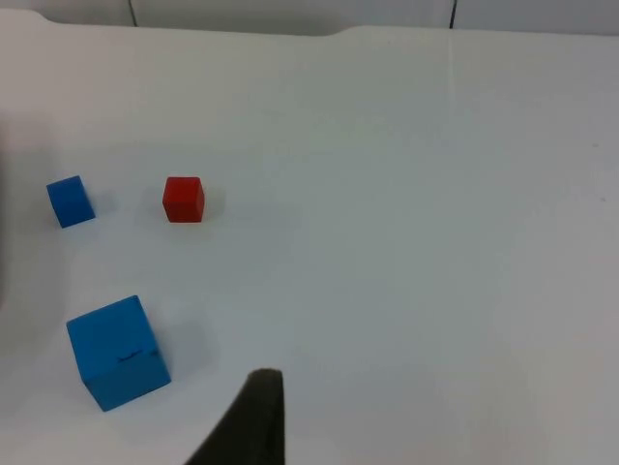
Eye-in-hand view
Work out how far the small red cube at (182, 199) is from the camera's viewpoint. Depth: 50.2 cm.
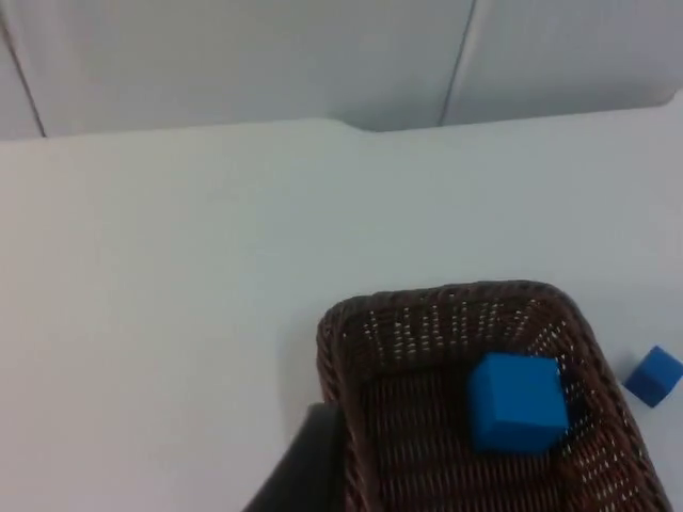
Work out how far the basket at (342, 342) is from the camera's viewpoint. Depth: 46.0 cm.
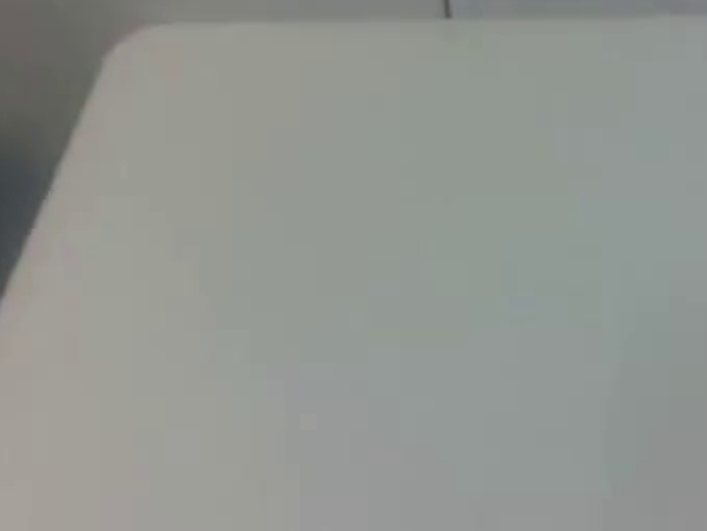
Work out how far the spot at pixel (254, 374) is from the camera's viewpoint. Depth: 64.1 cm.
